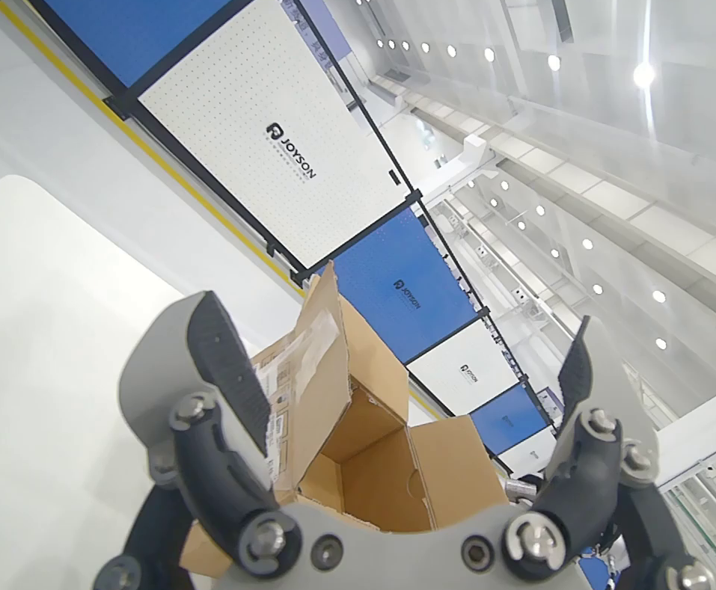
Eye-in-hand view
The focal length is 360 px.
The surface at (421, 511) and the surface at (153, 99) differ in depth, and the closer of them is the surface at (421, 511).
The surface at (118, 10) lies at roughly 1.89 m from the camera.
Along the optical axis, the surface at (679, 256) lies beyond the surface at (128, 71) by 3.01 m.
